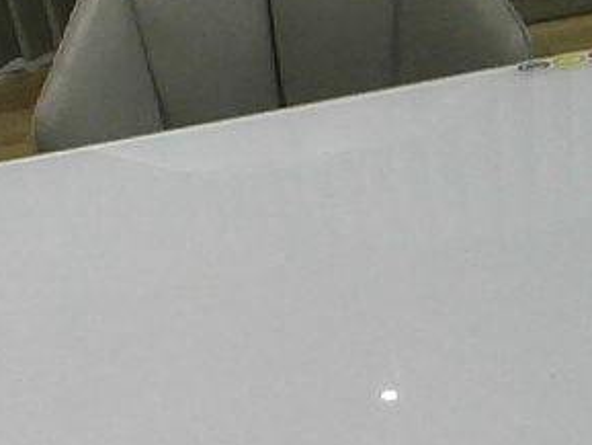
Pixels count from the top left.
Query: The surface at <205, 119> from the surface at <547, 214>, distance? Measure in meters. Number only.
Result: 0.484
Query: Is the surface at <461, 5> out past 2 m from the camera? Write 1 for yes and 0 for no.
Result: 0
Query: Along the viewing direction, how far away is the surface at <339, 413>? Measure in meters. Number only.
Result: 0.495
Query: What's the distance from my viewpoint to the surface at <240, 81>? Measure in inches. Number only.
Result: 41.4
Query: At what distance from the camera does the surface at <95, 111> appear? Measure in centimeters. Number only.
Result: 99.7
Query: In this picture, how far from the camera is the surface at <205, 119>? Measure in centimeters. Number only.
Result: 105.2
